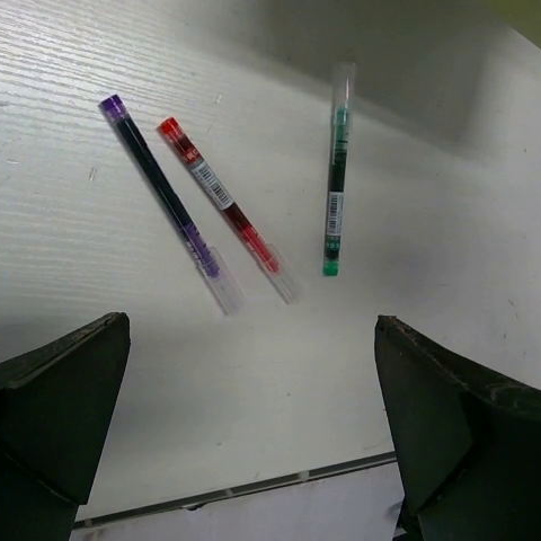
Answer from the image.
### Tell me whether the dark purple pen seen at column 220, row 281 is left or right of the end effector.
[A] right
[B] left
B

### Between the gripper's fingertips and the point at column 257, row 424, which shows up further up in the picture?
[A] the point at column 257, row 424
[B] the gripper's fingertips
B

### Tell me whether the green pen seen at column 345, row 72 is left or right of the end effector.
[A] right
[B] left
A

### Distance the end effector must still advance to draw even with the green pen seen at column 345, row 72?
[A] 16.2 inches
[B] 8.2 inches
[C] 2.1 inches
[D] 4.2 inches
B

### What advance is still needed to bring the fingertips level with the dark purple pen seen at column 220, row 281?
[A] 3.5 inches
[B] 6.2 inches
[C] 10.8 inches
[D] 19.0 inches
A

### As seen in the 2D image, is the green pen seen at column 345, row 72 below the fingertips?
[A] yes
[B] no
B

